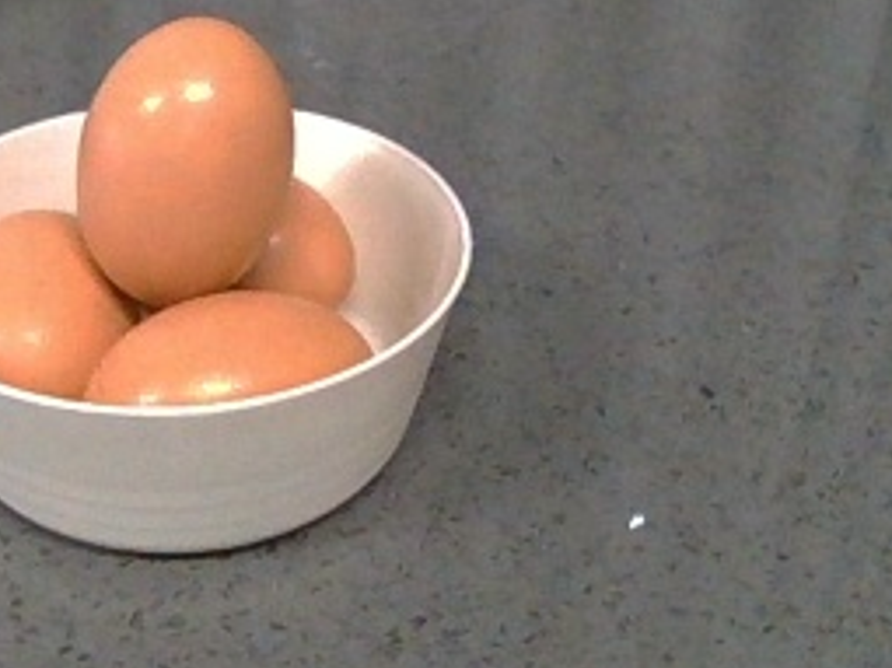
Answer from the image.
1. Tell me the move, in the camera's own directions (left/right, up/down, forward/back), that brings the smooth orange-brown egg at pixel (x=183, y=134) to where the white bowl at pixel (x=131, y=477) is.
Left 0.8 cm, down 6.1 cm, back 1.4 cm.
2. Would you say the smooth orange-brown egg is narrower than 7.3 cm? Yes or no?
Yes.
